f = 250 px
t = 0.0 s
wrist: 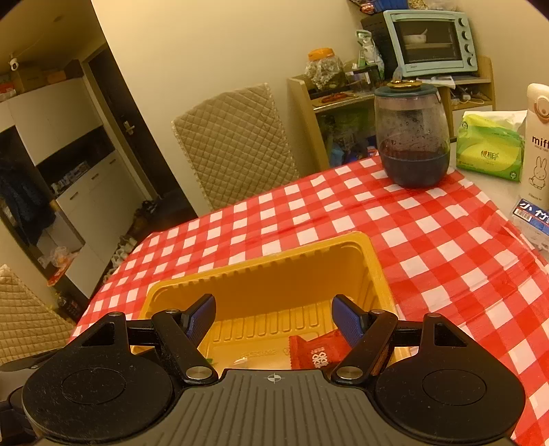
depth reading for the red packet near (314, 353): 20.9 cm.
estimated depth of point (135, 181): 278.5 cm.
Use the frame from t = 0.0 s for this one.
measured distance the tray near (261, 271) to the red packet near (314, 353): 10.3 cm.
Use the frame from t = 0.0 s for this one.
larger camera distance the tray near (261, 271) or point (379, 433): The tray near (261, 271).
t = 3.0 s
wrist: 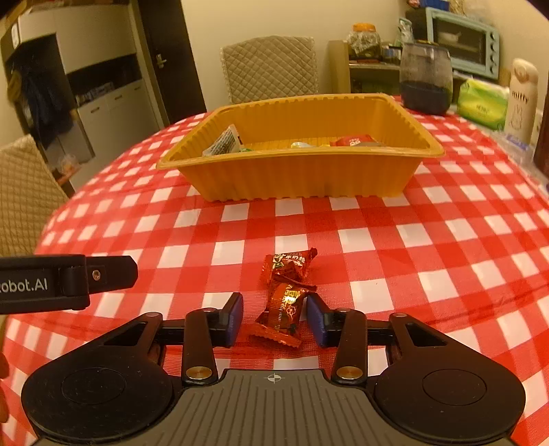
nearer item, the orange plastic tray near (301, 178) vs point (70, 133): The orange plastic tray near (301, 178).
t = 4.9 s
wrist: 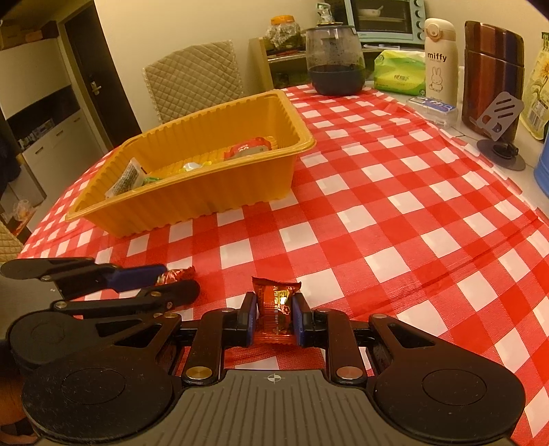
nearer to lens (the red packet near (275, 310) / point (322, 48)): The red packet near (275, 310).
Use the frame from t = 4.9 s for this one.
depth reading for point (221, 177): 21.8 cm.
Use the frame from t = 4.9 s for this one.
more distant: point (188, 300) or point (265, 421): Point (188, 300).
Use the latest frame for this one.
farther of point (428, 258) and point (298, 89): Point (298, 89).
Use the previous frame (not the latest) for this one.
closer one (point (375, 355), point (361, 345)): Point (361, 345).
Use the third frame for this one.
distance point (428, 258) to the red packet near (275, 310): 12.8 cm.
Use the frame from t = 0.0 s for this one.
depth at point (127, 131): 252.7 cm.
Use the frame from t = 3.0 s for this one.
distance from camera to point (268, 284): 18.3 cm.
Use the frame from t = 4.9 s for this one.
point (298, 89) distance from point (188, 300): 57.0 cm.
